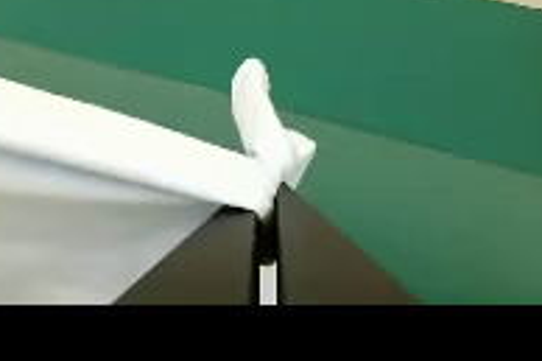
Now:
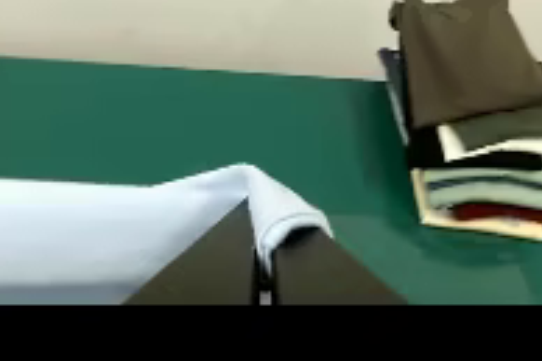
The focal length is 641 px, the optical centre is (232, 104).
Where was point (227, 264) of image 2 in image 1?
on the gripper
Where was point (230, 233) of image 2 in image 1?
on the gripper
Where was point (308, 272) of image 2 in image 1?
on the gripper
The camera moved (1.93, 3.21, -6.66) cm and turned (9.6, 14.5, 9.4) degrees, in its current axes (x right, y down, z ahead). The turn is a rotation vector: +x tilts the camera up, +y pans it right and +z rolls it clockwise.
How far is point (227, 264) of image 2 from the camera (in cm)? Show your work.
Same point in image 1: it moves with the camera, so can't triangulate
Estimated depth ≈ 11.8 cm
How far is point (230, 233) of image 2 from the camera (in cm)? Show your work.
Same point in image 1: it moves with the camera, so can't triangulate
Estimated depth ≈ 13.5 cm
